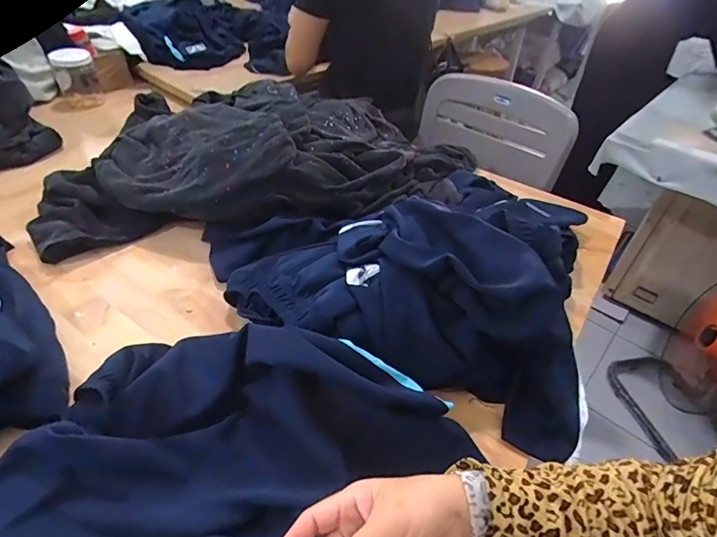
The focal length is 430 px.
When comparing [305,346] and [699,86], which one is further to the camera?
[699,86]

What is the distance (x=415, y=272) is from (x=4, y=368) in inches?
16.98

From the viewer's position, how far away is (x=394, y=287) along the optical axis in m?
0.503

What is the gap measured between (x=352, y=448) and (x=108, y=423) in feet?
0.810

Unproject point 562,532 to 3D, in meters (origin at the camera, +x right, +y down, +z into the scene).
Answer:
(0.154, 0.200, 0.324)

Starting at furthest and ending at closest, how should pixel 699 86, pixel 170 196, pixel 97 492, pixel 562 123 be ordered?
pixel 699 86 → pixel 562 123 → pixel 170 196 → pixel 97 492

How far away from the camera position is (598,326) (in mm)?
1685

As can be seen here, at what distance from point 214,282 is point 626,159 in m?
1.105

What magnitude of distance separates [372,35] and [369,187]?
69.9 cm

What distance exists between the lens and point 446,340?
50.1 cm

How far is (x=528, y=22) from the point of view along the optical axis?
2.449 meters

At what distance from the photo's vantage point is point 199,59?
1258 millimetres

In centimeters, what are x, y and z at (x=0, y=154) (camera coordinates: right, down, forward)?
(-73.4, -23.5, 87.8)

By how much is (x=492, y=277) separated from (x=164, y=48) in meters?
1.217

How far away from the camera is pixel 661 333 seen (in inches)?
67.64

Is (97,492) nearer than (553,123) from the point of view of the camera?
Yes

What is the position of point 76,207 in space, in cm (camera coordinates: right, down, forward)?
(-47.3, -10.2, 71.8)

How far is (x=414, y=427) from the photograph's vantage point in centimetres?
46.8

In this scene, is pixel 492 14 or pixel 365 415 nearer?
pixel 365 415

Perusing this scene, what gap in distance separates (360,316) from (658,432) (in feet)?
4.510

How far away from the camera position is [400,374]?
46.4cm

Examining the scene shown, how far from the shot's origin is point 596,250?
79.8 centimetres

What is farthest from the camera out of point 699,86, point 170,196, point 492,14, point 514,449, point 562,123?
point 492,14
